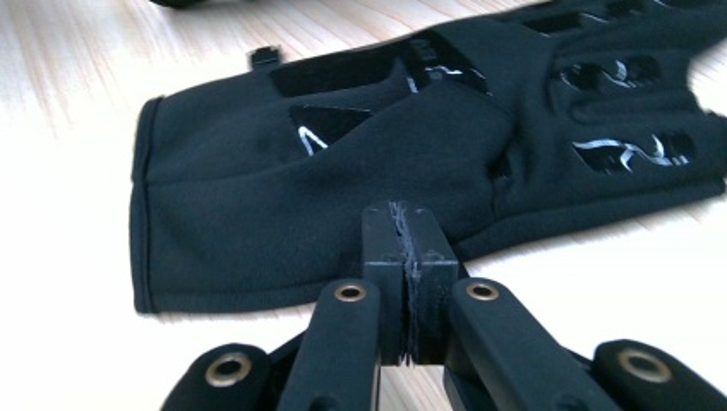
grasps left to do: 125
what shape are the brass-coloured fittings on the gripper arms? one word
Round
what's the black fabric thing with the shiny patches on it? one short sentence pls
It's a glove.
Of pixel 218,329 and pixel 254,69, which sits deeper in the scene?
pixel 254,69
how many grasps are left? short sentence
There are 125 grasps left to do.
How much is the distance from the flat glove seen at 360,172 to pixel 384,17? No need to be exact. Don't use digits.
ninety millimetres
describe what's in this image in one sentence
A black fabric glove with glossy grip patches lies on a light wood-grain surface, with a closed black gripper in front of it.
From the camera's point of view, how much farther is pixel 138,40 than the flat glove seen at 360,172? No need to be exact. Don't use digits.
sixty millimetres
